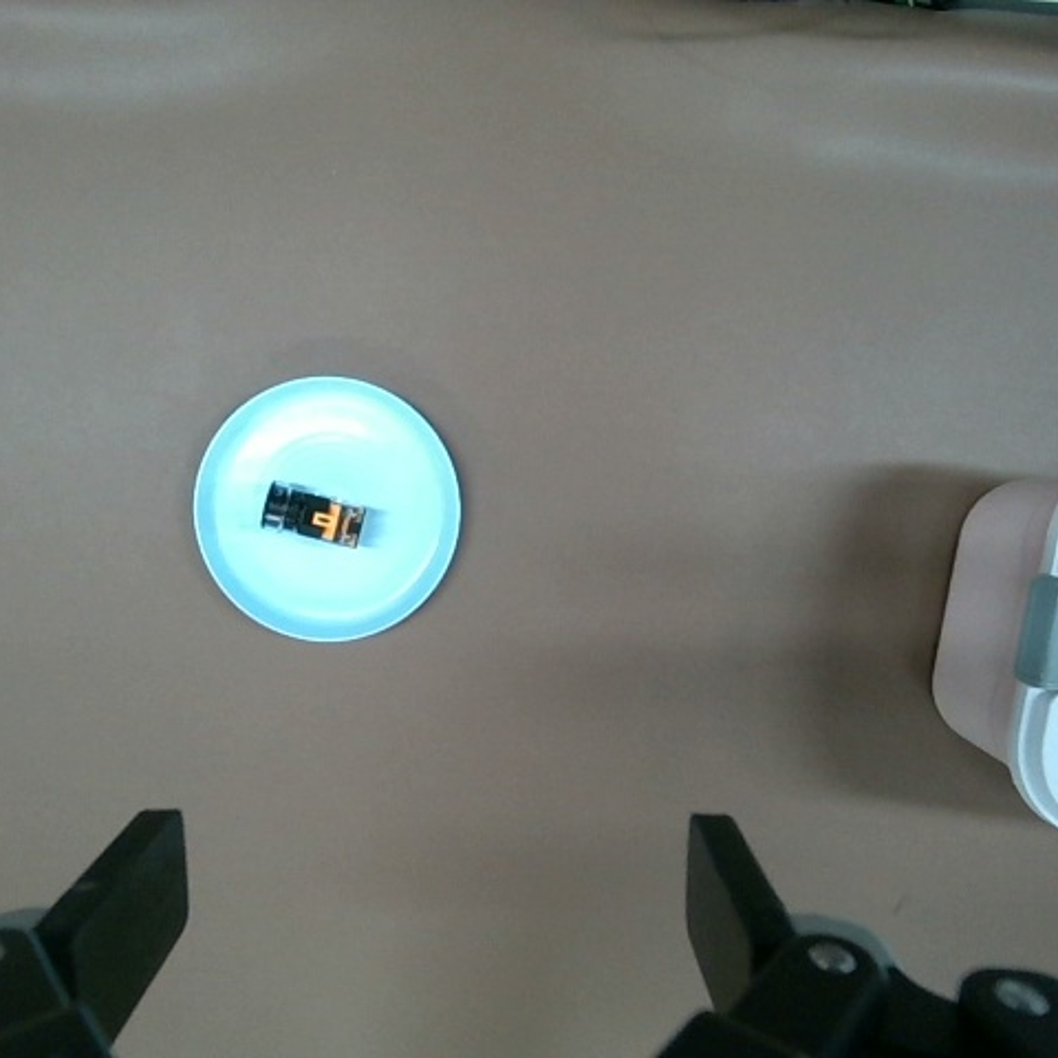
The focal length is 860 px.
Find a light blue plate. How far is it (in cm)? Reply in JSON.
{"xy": [342, 439], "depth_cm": 60.6}
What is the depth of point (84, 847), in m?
0.627
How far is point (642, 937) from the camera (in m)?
0.651
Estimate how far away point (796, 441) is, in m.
0.627
